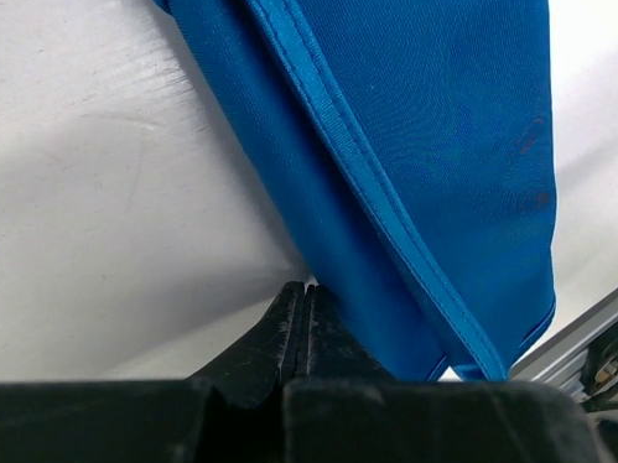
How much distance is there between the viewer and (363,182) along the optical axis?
0.128m

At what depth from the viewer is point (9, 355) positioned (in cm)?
11.4

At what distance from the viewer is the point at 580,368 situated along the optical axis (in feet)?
1.166

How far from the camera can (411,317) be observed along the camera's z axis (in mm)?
177

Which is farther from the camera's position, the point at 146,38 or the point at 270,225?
the point at 270,225

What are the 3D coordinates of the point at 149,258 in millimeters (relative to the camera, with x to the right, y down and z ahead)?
(-39, 7, 120)

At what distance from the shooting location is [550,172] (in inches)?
7.31

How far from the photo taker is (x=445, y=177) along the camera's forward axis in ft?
0.510

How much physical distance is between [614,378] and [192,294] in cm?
41.0

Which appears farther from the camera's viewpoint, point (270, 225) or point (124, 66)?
point (270, 225)

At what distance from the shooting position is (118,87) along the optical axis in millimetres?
97

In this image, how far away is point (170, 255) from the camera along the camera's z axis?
0.123 m

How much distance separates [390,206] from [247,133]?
1.89 inches

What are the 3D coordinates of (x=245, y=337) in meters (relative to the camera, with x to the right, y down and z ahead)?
(-0.013, 0.022, 0.100)

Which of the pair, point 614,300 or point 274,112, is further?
point 614,300

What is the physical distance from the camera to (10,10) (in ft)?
0.271

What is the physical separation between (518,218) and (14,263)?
168 millimetres

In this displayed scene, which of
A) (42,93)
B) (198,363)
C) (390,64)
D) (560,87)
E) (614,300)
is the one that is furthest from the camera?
(614,300)

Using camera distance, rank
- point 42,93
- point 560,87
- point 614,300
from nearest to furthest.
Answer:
point 42,93, point 560,87, point 614,300

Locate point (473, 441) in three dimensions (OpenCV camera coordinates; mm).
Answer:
(11, 14, 31)

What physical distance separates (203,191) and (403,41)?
6.3 centimetres

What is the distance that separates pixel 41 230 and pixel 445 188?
0.116 m

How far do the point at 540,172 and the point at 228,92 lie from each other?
0.131 meters
